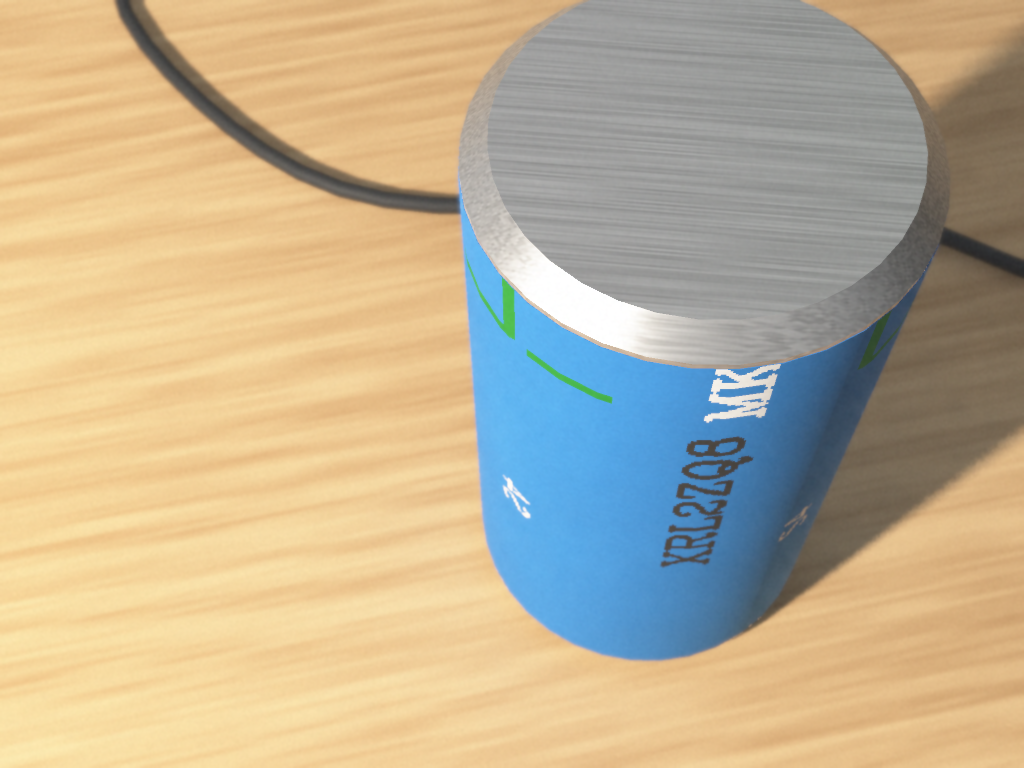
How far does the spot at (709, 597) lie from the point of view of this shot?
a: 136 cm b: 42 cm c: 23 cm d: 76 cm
c
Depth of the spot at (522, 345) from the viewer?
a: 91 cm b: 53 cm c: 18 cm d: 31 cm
c
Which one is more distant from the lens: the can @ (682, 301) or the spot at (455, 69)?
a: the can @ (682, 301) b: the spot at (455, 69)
b
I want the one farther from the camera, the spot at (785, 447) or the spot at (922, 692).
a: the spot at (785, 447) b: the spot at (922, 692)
b
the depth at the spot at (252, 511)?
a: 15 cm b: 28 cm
b
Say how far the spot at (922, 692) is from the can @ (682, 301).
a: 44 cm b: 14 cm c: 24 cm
b
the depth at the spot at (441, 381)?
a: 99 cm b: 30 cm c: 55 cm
b
